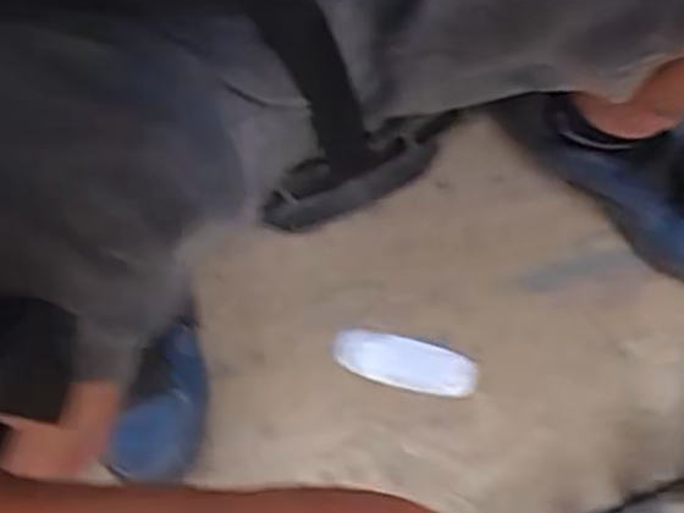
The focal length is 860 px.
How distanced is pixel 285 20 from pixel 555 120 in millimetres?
288

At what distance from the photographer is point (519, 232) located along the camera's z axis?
0.741m

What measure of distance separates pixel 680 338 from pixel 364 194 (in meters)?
0.290

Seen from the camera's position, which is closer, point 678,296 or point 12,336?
point 12,336

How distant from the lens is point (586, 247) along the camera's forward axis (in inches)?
28.74

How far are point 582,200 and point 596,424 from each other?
0.189 metres

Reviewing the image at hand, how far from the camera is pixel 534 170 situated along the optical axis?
29.37 inches

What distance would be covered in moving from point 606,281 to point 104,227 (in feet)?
1.618

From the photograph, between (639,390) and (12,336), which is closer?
(12,336)

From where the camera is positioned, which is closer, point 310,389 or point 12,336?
point 12,336

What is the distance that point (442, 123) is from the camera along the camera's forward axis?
72.8 cm

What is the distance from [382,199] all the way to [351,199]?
0.033 m

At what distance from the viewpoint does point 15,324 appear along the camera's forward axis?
21.6cm

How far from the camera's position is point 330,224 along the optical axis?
0.747 m

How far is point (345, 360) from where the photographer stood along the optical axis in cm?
71.7

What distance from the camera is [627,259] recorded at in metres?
0.722

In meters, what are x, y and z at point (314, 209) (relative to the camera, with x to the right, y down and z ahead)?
(-0.023, -0.039, 0.727)

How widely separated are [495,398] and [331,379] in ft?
0.451

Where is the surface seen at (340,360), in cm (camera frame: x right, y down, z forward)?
(-0.2, 8.7, 71.7)

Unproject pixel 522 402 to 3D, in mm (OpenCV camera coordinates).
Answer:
(150, 122, 712)

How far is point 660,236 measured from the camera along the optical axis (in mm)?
695
